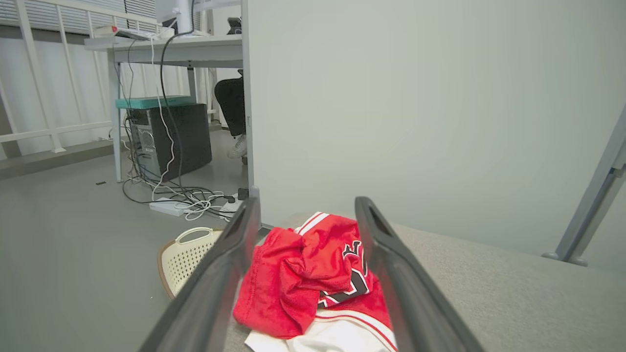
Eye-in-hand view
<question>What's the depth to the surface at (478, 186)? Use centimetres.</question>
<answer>about 65.1 cm</answer>
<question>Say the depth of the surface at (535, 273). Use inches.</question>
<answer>about 13.9 in</answer>
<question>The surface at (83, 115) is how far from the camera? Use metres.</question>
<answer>about 1.976 m</answer>
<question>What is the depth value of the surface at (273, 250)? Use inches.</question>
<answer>about 11.3 in</answer>
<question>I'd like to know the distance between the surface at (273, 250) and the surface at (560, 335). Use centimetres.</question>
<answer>about 33.6 cm</answer>
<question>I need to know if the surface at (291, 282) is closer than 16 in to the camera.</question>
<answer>yes</answer>
